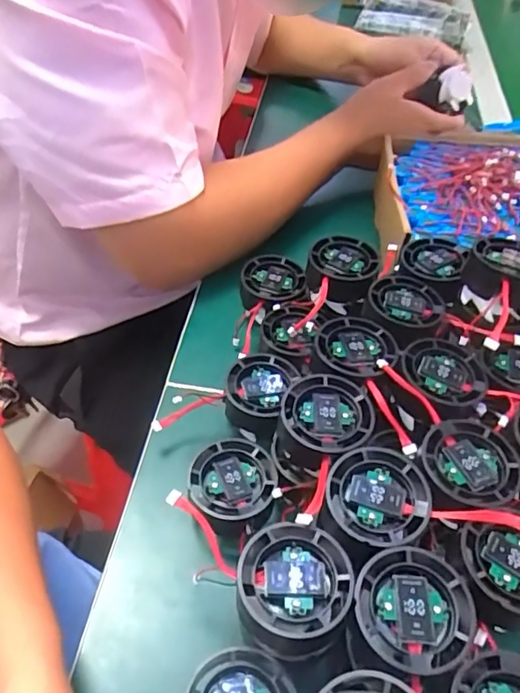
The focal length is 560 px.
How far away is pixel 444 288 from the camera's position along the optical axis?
394 mm

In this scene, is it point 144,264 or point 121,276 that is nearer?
point 144,264

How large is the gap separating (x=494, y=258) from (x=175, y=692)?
0.319 m

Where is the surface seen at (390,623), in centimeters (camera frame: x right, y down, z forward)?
(5.9, 12.5, 25.2)

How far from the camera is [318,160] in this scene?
0.512 m

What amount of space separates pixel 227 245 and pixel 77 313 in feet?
0.714

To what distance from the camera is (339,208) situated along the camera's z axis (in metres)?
0.590

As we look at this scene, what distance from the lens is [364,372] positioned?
341mm

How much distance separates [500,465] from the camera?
0.304 metres

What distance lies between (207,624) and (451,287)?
268 mm

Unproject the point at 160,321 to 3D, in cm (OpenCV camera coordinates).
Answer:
(-11.3, -2.8, 63.3)

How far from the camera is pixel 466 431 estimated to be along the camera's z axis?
31.7 cm

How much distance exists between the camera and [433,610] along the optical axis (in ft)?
0.830

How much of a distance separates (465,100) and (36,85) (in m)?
0.407

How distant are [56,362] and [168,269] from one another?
0.756ft

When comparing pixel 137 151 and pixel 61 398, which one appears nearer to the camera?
pixel 137 151

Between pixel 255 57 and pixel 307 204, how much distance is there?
0.279 metres

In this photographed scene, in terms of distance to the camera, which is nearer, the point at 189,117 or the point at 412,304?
the point at 412,304

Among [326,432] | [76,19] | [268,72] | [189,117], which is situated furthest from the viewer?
[268,72]

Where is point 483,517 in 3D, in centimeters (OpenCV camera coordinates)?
(11.0, 8.4, 27.7)

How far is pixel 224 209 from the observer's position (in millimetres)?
456

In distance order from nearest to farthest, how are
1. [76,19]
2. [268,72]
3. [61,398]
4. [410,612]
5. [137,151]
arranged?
[410,612] < [76,19] < [137,151] < [61,398] < [268,72]

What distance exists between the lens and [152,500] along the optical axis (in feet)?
1.197
